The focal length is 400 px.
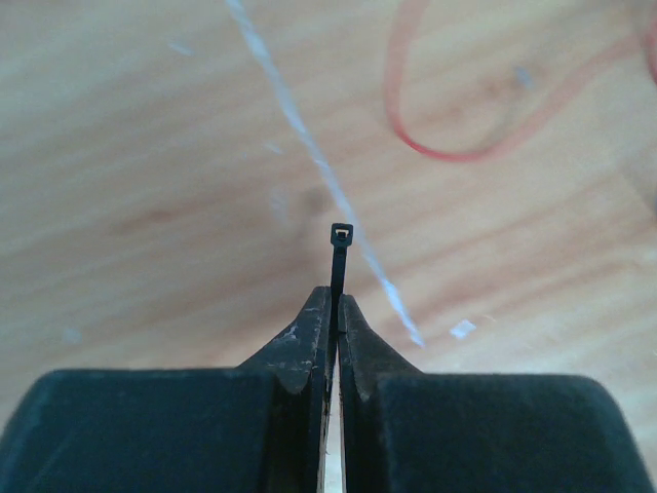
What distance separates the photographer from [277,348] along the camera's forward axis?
0.300 feet

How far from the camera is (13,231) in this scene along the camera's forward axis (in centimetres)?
16.3

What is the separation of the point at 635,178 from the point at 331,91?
13.3 centimetres

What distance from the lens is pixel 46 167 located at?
16.1 cm

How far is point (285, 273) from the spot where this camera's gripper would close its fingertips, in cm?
2.8

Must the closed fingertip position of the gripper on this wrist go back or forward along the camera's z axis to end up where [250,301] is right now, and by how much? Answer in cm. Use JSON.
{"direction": "forward", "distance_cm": 1.8}

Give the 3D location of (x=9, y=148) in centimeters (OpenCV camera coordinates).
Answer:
(-13.1, -4.1, 15.9)

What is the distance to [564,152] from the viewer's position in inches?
6.50

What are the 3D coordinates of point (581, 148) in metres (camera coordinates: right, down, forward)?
(0.103, -0.042, 0.165)

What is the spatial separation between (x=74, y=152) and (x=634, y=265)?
23.9 cm

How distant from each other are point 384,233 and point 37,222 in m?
0.14

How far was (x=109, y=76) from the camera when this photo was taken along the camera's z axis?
158mm

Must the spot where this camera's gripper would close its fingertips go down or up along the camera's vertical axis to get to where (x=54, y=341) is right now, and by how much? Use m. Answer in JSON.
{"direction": "down", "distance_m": 0.020}

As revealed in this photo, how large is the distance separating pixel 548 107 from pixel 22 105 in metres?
0.21

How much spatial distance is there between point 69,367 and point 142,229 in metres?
0.07

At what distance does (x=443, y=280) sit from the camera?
0.17 metres

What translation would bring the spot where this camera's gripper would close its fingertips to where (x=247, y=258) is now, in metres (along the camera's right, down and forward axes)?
(-0.035, -0.015, 0.017)

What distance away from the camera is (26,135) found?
0.522 ft

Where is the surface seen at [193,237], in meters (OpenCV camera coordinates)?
(-0.058, -0.005, 0.165)

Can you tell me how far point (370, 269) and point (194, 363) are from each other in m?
0.08

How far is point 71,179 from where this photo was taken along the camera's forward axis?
0.16 meters

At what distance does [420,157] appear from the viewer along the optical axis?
0.16m
